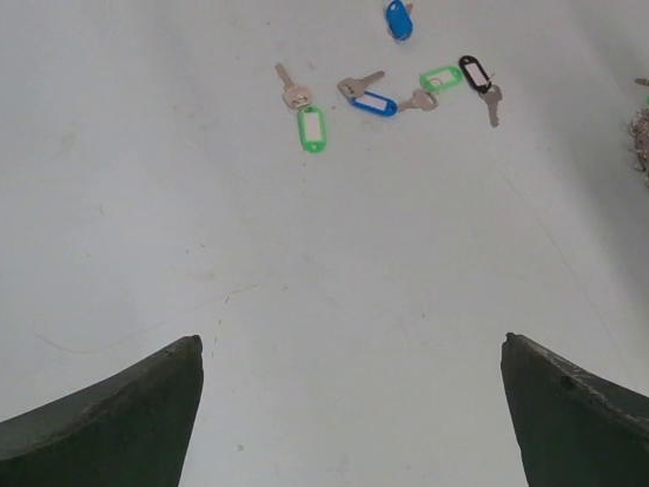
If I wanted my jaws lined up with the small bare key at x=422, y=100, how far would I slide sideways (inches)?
Right: 2.6 inches.

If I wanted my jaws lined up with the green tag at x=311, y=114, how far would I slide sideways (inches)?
Left: 1.6 inches.

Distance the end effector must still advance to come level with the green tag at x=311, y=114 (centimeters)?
Approximately 34.7 centimeters.

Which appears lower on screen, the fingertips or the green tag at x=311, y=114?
The fingertips.

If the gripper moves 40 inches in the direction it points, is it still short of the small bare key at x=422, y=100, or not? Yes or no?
No.

